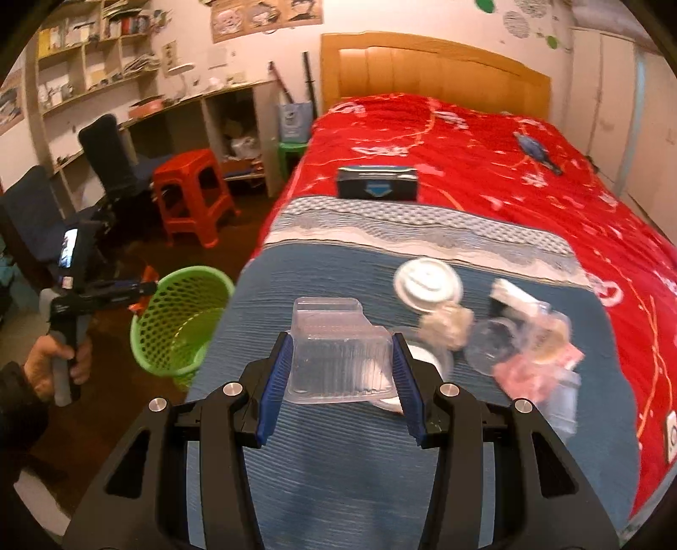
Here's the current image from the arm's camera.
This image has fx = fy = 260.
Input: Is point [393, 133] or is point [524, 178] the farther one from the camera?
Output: Point [393, 133], I'd say.
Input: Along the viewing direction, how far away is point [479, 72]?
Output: Depth: 47.7 inches.
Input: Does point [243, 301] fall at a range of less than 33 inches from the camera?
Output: Yes.
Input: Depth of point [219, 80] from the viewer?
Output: I'd say 51.7 inches.
